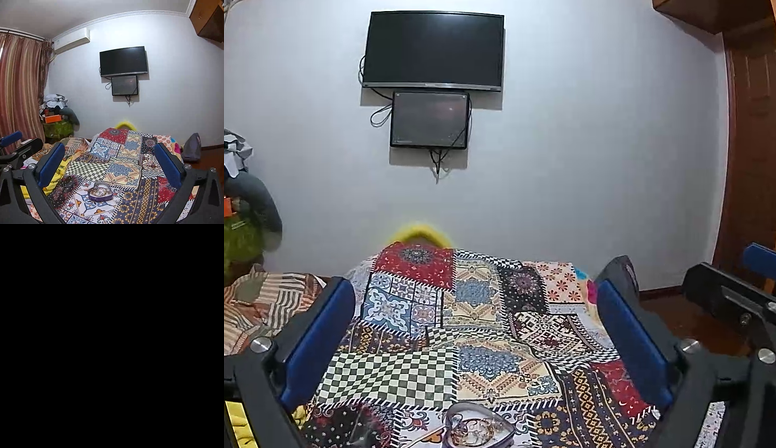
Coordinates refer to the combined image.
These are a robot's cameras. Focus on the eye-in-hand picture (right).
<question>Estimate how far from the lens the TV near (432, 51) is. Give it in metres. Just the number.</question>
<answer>1.35</answer>
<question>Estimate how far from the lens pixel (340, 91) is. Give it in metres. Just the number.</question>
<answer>1.38</answer>
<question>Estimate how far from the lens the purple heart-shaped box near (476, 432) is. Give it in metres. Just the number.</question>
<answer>0.36</answer>
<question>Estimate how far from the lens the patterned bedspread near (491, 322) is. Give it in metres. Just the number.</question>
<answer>0.80</answer>
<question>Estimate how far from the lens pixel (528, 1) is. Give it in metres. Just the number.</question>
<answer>1.42</answer>
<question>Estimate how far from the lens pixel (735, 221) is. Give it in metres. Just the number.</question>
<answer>1.72</answer>
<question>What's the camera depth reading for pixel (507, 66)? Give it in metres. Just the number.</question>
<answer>1.50</answer>
